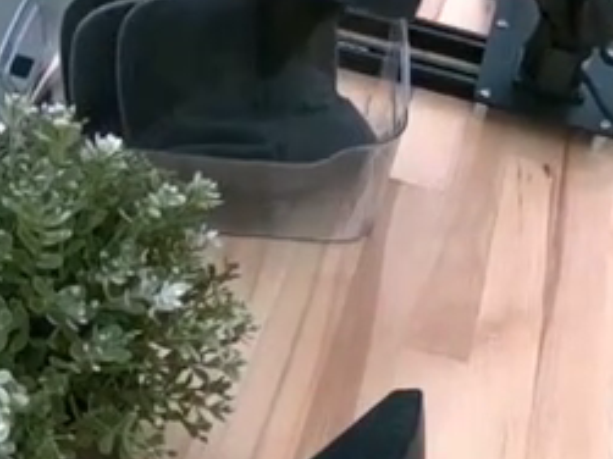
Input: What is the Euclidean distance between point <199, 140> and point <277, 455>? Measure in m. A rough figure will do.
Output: 0.21 metres
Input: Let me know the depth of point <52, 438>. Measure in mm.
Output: 332 millimetres
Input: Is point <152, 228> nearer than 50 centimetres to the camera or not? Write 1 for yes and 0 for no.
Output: 1
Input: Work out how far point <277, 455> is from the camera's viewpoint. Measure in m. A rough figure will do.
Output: 0.48 metres
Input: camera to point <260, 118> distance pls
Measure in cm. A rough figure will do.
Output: 55 centimetres
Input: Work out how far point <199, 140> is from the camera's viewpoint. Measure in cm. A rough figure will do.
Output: 53 centimetres
